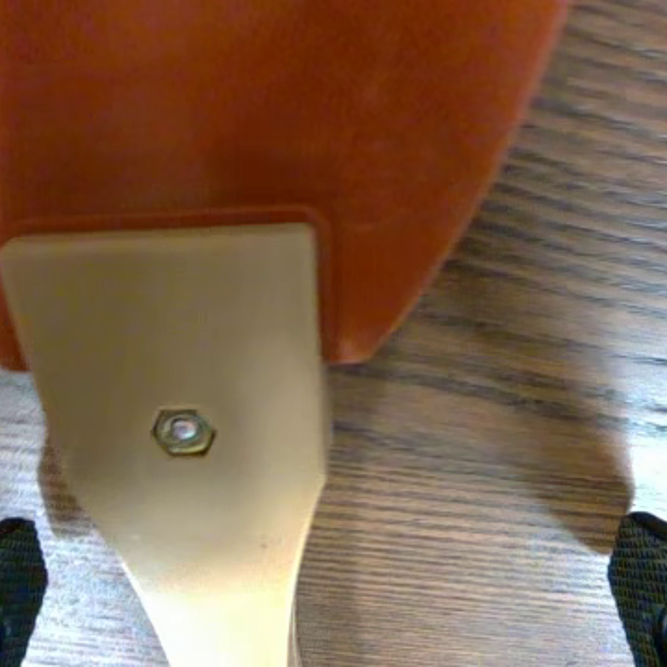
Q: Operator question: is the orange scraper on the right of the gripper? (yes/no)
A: No.
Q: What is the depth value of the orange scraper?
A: About 6.4 centimeters.
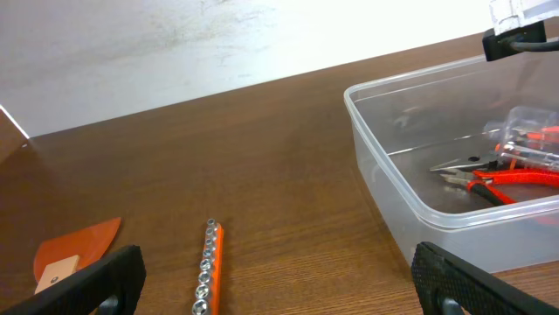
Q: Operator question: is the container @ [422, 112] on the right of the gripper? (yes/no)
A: Yes.
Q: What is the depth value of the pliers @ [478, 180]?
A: About 27.9 centimeters.
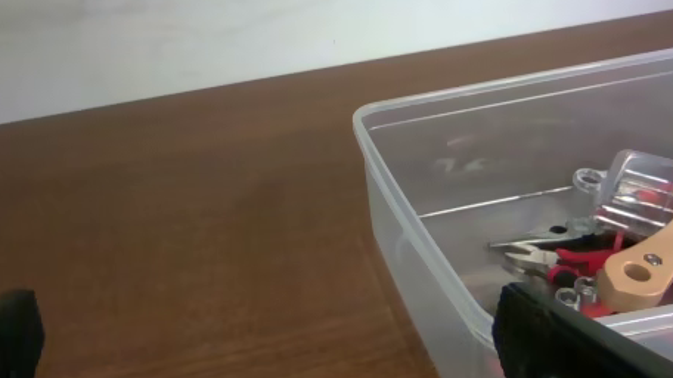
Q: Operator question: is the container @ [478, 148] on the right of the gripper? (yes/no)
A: Yes.
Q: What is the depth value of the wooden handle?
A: About 24.1 centimeters.
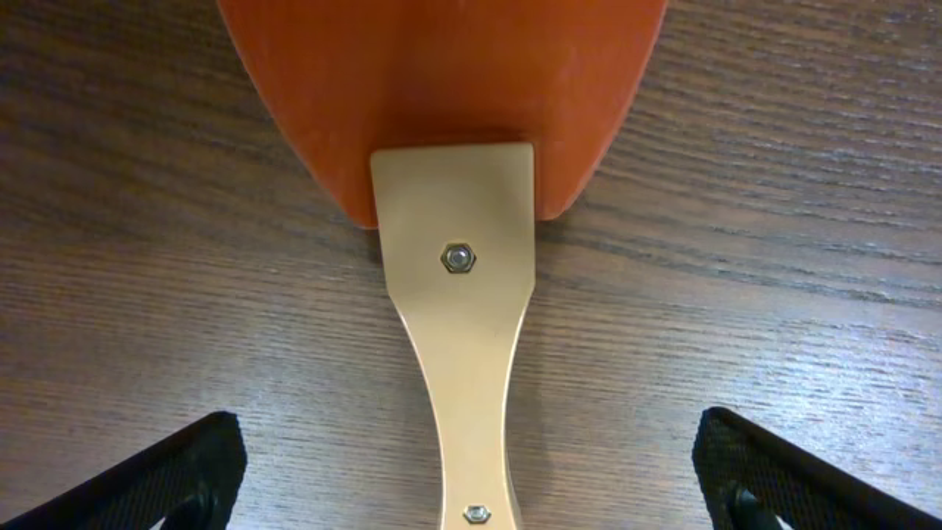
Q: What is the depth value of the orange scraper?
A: About 9.8 centimeters.
